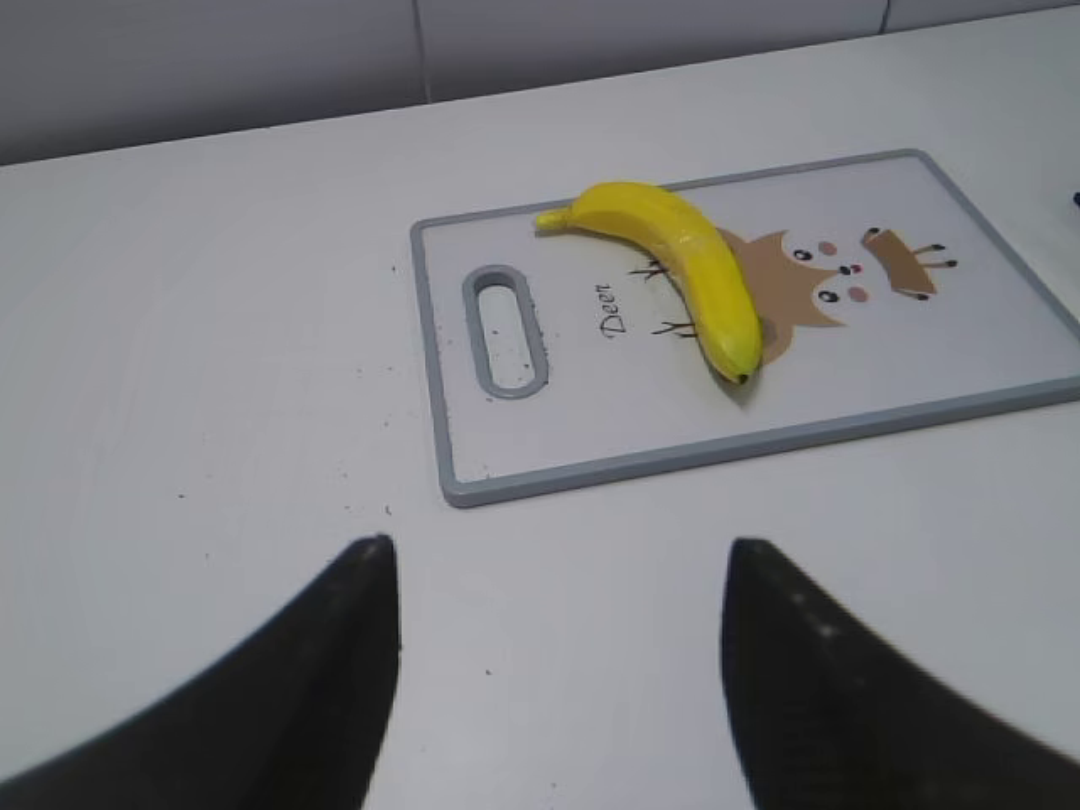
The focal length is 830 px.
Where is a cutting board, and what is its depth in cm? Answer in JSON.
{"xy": [905, 319], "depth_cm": 47.6}
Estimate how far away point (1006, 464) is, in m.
0.42
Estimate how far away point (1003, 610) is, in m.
0.36
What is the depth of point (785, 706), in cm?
9.2
